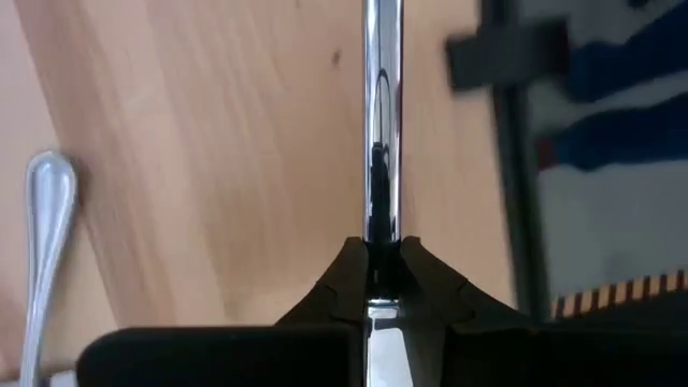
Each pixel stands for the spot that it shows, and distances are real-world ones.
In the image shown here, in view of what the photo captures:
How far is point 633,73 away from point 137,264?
0.24 m

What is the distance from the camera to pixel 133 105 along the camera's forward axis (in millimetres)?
139

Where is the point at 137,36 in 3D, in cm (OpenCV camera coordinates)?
(-8.3, -6.3, 13.6)

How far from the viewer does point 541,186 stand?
16.8cm

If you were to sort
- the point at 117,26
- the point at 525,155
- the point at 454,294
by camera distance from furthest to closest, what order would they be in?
1. the point at 525,155
2. the point at 117,26
3. the point at 454,294

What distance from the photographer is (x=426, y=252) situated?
0.09 metres

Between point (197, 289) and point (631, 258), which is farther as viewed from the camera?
point (631, 258)

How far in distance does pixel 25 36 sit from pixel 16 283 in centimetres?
9.8

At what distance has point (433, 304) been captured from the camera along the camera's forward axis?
6.6 cm

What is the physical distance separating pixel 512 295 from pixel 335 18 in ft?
0.51

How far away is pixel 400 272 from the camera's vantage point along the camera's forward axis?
89 mm

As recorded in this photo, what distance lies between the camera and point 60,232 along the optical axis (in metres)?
0.14

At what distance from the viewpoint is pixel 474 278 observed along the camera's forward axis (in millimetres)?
171

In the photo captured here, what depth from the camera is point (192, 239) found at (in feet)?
0.49

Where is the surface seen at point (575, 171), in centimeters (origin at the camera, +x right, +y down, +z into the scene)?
(11.2, -1.2, 16.9)

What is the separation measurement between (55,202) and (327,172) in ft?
0.36

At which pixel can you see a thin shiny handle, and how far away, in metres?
[381,161], 0.093 metres

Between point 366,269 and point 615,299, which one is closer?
point 366,269
